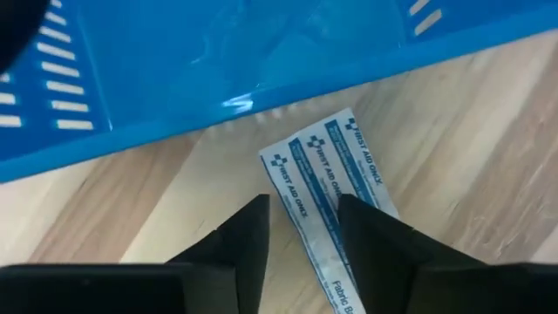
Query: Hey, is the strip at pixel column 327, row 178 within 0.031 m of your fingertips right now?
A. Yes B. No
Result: A. Yes
